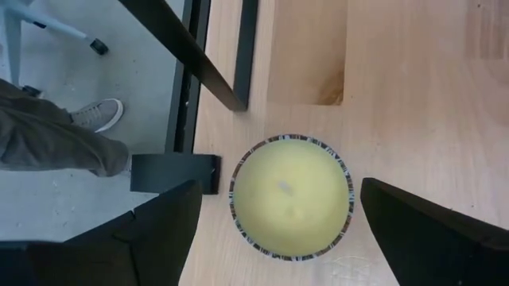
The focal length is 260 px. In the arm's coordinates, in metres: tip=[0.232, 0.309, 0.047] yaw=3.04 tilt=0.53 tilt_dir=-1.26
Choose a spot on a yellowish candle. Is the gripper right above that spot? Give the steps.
Yellowish candle: at (292, 195)
Spot straight below the gripper: (285, 187)
Error right in the image: about 0.003 m
Error up in the image: about -0.004 m
Image right, in the arm's axes = (cos(yaw), sin(yaw)) = (cos(3.04), sin(3.04)) = (-0.995, 0.101)
Image up, in the arm's axes = (-sin(yaw), cos(yaw)) = (-0.101, -0.995)
Move = error right * image right + error up * image up = 0.003 * (-0.995, 0.101) + (-0.004) * (-0.101, -0.995) = (-0.003, 0.004) m
New position = tip + move = (0.232, 0.309) + (-0.003, 0.004) = (0.229, 0.313) m
Length of the move = sqrt((-0.003)^2 + 0.004^2) = 0.005 m
Lined up (within 0.02 m)? 0.005 < 0.02, so yes
